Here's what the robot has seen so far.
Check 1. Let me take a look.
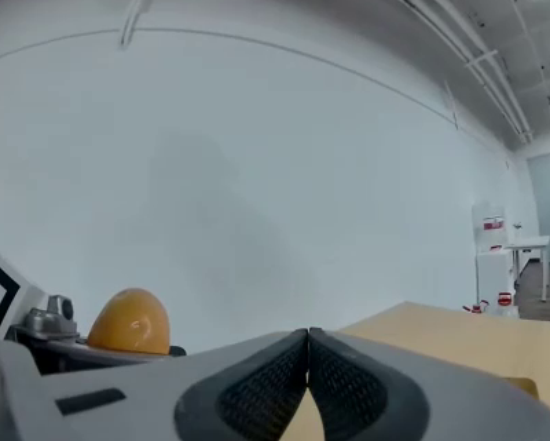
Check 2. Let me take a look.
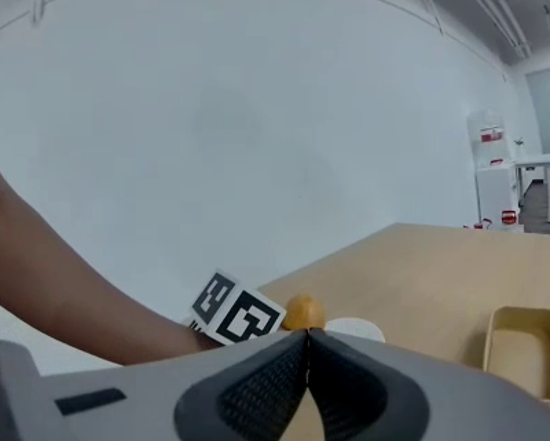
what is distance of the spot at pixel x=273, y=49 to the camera Around 65.5 centimeters
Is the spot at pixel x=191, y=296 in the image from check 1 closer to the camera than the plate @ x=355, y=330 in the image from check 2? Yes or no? No
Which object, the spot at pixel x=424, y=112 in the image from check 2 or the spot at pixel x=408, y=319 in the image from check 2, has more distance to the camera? The spot at pixel x=424, y=112 in the image from check 2
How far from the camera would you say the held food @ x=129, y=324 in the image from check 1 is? Around 13.9 centimeters
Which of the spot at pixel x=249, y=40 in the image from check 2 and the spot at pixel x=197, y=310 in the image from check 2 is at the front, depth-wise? The spot at pixel x=197, y=310 in the image from check 2
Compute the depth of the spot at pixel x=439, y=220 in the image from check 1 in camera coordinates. Around 110.6 centimeters
